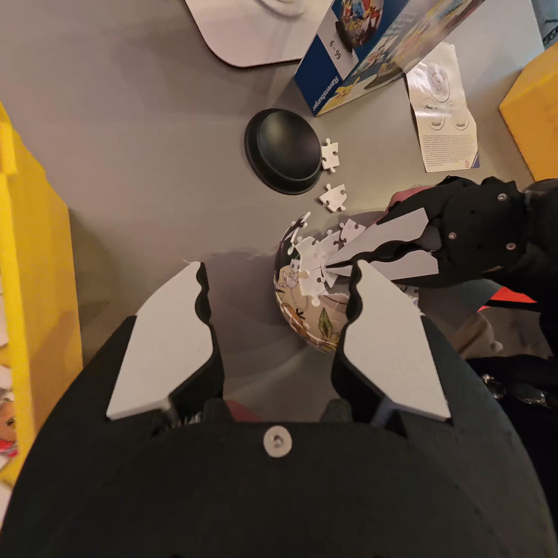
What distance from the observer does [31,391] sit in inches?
3.34

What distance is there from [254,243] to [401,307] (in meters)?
0.161

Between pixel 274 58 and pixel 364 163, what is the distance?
15.0cm

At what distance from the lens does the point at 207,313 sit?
0.347 feet

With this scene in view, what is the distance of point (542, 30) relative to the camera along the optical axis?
2.272m

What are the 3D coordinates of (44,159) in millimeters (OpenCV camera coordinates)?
(-168, -85, 167)

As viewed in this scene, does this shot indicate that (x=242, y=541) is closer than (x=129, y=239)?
Yes

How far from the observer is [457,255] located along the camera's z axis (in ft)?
0.665

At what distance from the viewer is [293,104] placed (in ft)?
0.844

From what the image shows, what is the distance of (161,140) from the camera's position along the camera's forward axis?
0.657 feet

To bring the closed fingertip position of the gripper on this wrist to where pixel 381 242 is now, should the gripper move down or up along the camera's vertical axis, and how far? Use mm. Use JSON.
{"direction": "up", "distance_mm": 24}

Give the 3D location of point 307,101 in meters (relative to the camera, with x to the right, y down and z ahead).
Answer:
(0.032, -0.198, 0.262)

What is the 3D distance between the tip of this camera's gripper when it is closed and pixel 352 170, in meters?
0.208

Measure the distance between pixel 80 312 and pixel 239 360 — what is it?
0.419ft

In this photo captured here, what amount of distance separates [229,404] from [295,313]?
10.9cm

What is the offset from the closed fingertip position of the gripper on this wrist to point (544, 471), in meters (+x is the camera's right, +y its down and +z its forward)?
(0.238, 0.183, 0.068)

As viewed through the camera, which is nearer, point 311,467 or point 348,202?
point 311,467

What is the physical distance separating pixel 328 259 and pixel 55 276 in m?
0.222

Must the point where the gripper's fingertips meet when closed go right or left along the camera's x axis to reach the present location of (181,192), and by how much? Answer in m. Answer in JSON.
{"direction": "left", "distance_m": 0.085}

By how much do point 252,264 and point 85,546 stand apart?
0.647ft

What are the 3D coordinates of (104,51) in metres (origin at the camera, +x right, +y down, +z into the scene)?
(-0.140, -0.182, 0.187)

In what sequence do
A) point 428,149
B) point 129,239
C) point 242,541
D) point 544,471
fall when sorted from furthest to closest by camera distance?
point 428,149 > point 544,471 > point 129,239 > point 242,541

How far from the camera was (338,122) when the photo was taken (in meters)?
0.282

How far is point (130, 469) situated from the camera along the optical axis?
4.5 cm

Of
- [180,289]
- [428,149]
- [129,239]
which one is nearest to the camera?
[180,289]

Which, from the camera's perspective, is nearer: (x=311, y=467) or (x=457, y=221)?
(x=311, y=467)

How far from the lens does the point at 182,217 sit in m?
0.203
